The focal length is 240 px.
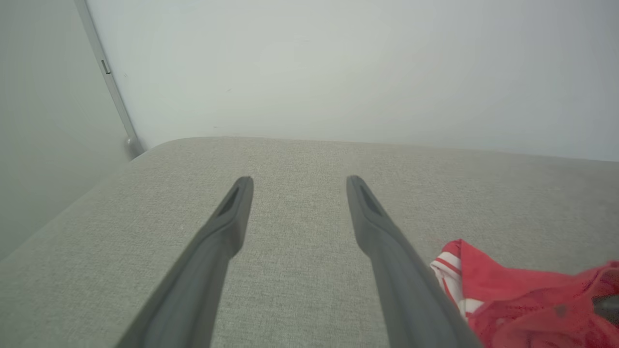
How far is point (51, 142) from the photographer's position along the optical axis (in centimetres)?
51.5

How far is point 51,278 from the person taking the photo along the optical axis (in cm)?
21.0

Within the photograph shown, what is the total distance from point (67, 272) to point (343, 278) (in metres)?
0.262

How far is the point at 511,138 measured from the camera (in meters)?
0.598

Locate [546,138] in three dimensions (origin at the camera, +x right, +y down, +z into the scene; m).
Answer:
(0.613, -0.069, 0.587)

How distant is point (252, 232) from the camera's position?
0.250m

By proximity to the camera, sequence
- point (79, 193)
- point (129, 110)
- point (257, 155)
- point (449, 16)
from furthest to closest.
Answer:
point (129, 110) → point (79, 193) → point (449, 16) → point (257, 155)

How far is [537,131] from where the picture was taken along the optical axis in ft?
1.904

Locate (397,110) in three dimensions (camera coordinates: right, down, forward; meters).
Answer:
(0.226, -0.140, 0.602)

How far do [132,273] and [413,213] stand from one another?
0.959 feet

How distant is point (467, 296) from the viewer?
0.180 metres

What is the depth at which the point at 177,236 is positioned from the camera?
0.814ft

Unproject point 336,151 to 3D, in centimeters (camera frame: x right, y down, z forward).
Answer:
(4.8, -2.6, 41.3)

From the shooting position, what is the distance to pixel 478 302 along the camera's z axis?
17.5 centimetres

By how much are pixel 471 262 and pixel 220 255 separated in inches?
8.19

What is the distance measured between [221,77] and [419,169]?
20.98 inches

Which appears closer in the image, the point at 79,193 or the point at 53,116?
the point at 53,116

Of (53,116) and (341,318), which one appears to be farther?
(53,116)

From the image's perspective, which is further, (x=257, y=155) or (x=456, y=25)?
(x=456, y=25)

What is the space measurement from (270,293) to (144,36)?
702mm

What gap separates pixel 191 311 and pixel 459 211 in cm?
29.8

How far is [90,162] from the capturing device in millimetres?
613

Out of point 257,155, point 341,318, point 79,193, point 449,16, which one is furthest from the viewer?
point 79,193
